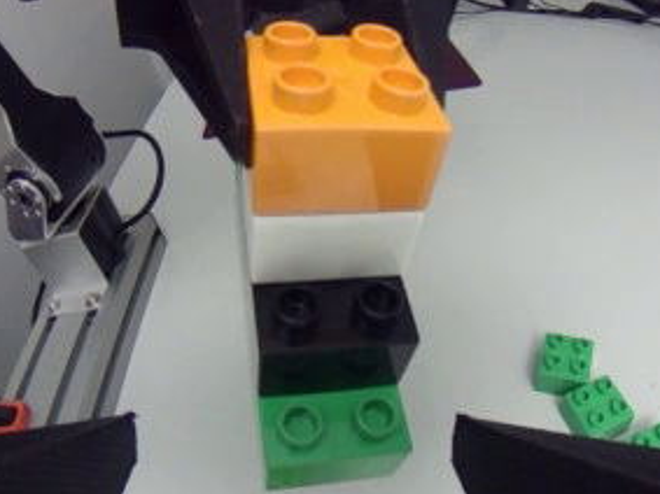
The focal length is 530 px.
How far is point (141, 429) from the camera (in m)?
0.343
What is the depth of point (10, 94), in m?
0.317
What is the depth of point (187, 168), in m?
0.591
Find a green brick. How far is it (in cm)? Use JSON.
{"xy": [334, 434], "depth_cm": 10.5}
